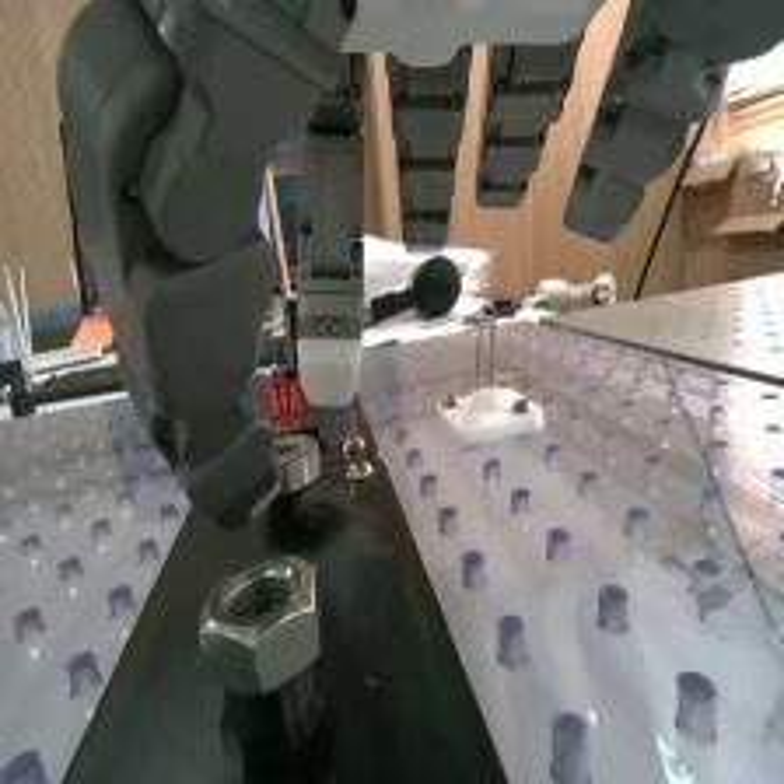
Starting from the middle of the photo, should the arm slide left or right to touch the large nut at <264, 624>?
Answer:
left
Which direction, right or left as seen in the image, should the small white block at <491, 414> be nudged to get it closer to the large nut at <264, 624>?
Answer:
left
